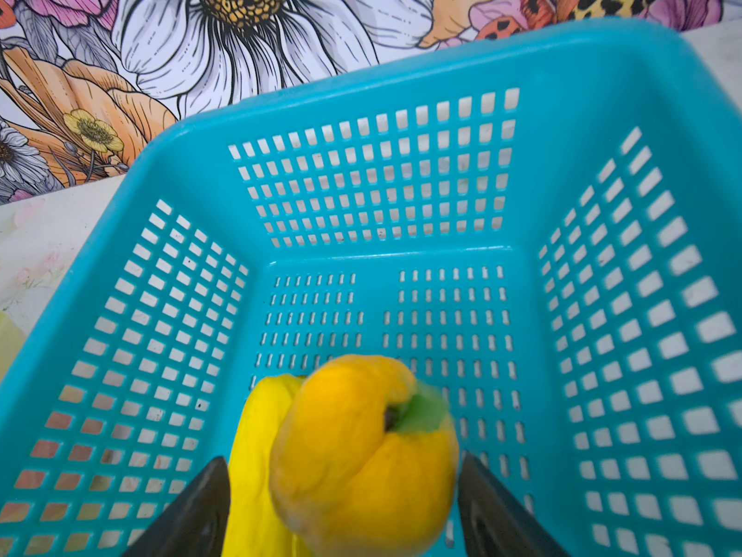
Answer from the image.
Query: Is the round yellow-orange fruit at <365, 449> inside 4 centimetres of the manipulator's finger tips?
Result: yes
